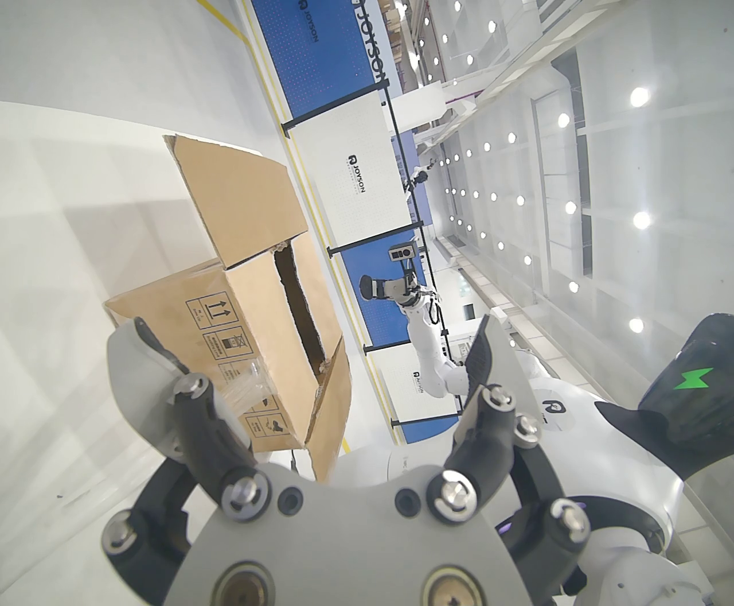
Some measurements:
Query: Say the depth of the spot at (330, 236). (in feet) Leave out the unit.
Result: 11.0
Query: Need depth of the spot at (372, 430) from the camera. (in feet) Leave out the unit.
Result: 11.3
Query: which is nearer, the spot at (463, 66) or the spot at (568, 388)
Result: spot at (568, 388)
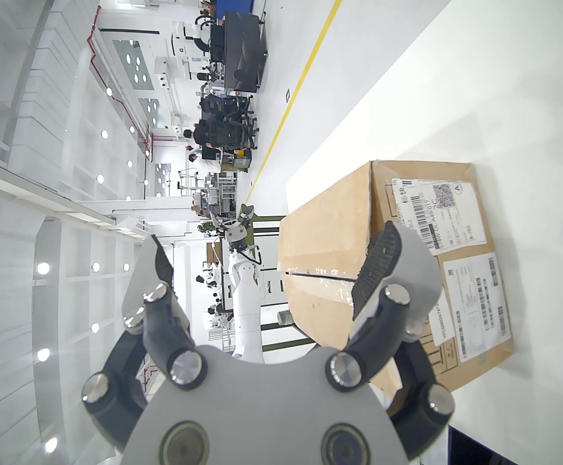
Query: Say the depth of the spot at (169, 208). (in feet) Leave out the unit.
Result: 17.8
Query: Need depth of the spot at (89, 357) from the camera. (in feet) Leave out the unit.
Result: 15.1
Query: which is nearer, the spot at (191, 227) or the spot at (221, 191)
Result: spot at (221, 191)
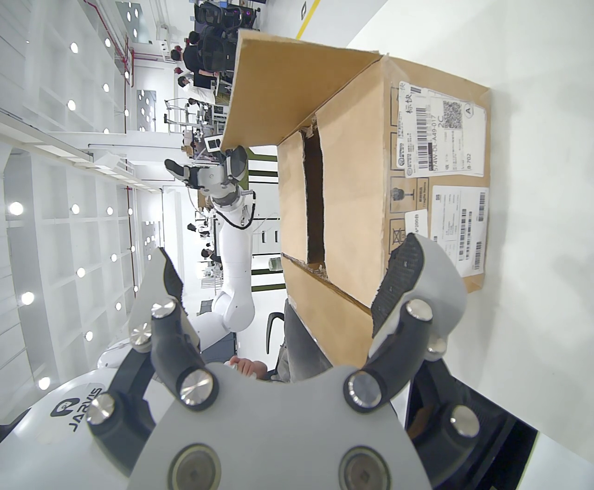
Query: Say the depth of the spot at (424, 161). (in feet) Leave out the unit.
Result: 0.7
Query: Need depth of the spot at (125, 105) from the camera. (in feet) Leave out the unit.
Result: 19.6
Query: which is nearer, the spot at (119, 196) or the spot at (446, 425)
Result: spot at (446, 425)
